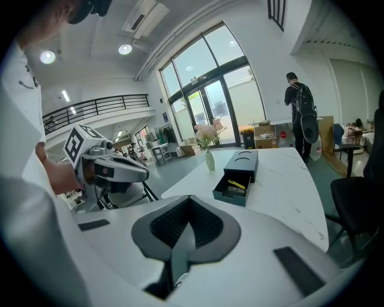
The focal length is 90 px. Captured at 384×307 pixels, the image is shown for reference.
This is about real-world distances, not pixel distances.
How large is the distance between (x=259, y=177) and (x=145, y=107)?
5173 mm

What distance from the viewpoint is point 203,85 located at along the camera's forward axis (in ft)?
9.429

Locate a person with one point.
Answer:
[299,114]

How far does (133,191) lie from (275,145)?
2600 millimetres

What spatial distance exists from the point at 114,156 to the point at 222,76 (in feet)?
11.583

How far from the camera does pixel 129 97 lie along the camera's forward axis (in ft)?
11.640

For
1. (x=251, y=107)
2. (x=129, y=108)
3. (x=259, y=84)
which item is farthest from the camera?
(x=129, y=108)

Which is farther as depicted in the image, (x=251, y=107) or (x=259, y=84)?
(x=251, y=107)

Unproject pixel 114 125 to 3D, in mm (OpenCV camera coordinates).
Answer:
(-3620, -1239, 3467)

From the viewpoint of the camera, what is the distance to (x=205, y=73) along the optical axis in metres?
2.599

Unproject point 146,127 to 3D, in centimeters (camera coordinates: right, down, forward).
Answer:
(-268.2, -144.8, 513.2)

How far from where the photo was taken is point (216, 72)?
2401 millimetres

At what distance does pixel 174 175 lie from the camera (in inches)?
96.74

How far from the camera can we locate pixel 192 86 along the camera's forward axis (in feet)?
9.943

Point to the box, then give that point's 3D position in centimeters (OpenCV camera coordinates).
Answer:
(243, 163), at (27.1, 6.3, 42.6)

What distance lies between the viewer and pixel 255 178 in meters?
0.375

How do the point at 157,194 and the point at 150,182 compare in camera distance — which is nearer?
the point at 157,194

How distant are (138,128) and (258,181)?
607.9 cm

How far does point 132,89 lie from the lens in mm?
3614
